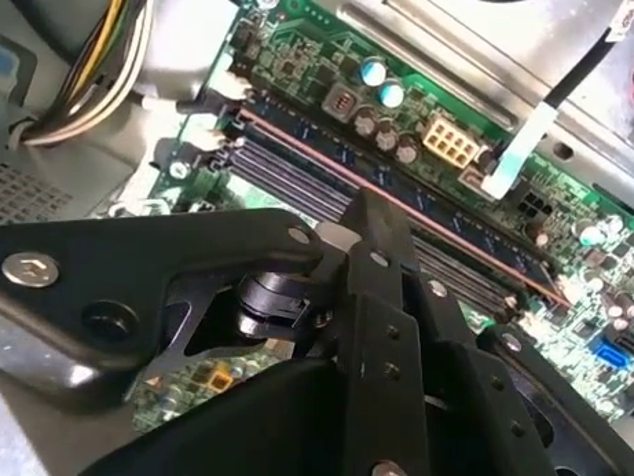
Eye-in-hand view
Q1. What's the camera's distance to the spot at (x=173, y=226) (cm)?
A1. Maybe 9.5 cm.

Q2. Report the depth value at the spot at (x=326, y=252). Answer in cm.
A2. I'd estimate 12.0 cm.

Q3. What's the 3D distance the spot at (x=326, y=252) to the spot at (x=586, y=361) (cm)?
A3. About 18.5 cm apart.

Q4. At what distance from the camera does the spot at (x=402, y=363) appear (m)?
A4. Somewhere near 0.084 m.

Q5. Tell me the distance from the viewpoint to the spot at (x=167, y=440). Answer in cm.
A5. Somewhere near 6.5 cm.

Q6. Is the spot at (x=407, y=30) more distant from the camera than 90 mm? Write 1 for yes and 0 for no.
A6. 1

